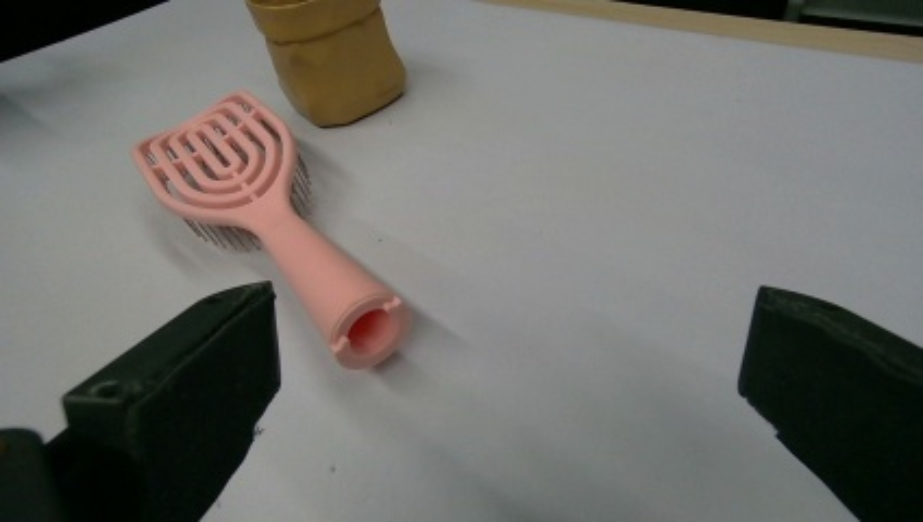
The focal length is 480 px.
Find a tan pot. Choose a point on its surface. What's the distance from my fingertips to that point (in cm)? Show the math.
Where the fingertips would meet: at (498, 288), depth ≈ 11.2 cm
Tan pot: at (340, 72), depth ≈ 29.1 cm
Forward = object depth − fingertip depth = 29.1 − 11.2 = 17.9 cm
Right of the fingertips ≈ -8.3 cm
Down from the fingertips ≈ -12.2 cm
Distance = √(forward² + right² + down²) = √(17.9² + (-8.3)² + (-12.2)²) = 23.2 cm
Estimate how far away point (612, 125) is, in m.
0.27
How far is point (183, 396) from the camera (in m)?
0.06
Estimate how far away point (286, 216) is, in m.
0.21
